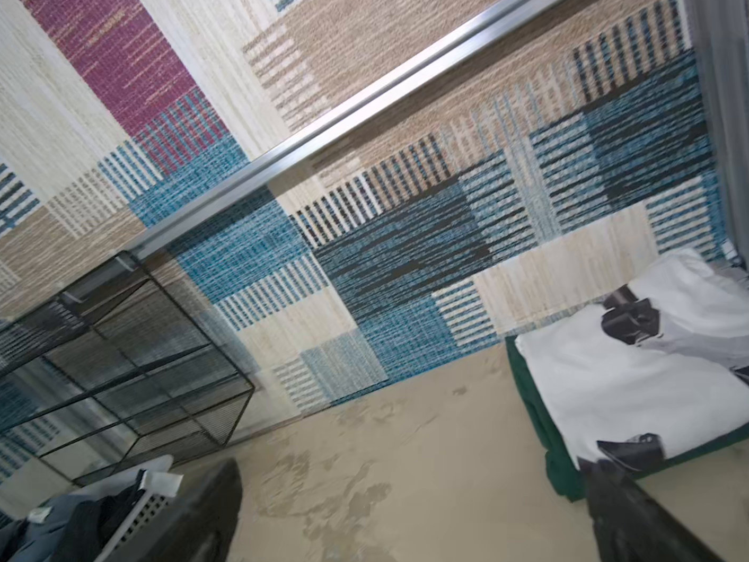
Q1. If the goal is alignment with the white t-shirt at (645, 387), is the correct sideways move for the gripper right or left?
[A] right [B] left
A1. [A] right

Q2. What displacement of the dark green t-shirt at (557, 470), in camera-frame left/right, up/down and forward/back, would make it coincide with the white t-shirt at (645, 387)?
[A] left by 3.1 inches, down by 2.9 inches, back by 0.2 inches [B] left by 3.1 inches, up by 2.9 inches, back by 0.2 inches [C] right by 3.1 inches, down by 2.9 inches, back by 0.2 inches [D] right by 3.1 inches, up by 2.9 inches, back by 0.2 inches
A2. [D] right by 3.1 inches, up by 2.9 inches, back by 0.2 inches

